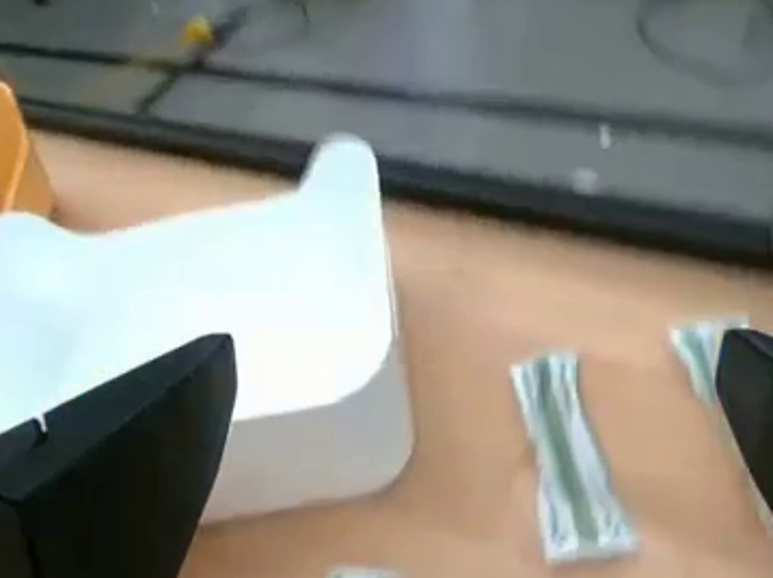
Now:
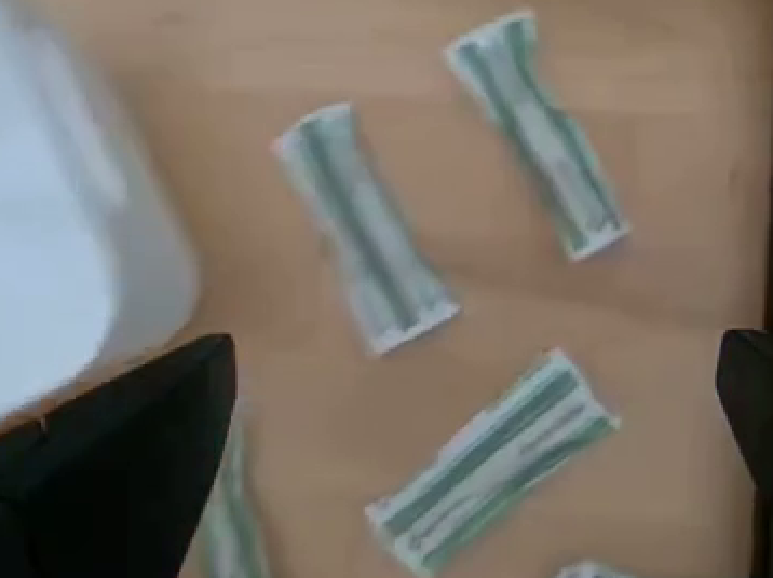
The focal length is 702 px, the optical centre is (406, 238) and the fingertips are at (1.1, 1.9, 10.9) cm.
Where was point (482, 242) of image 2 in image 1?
[674, 494]
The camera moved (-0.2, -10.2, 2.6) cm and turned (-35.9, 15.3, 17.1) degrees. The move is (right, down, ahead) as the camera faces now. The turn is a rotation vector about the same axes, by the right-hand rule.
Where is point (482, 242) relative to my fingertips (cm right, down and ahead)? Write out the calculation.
Same point in image 1: (674, 494)
Lens distortion: small
Without the rotation = (674, 494) rotated by (35.9, -15.3, -17.1) degrees = (466, -18)
Disparity in y = -18 - 242 = -260 px
Pixels from centre = -18 - 238 = -256 px
Depth = (focal length × move down - pixels from centre × move ahead) / disparity = (702 × (-10.2) - (-256) × 2.6) / (-260) = (-7160.4 - (-665.6)) / (-260) = -6494.8 / (-260) = 25.0 cm
Right of the camera = (x - centre x) × depth / focal length = (482 - 406) × 25.0 / 702 = 2.7 cm
Down from the camera = (y - centre y) × depth / focal length = (242 - 238) × 25.0 / 702 = 0.1 cm
From the fingertips = (right, down, depth) - fingertips = (2.7, 0.1, 25.0) - (1.1, 1.9, 10.9) = (1.6, -1.8, 14.1) cm
Between the fingers? no
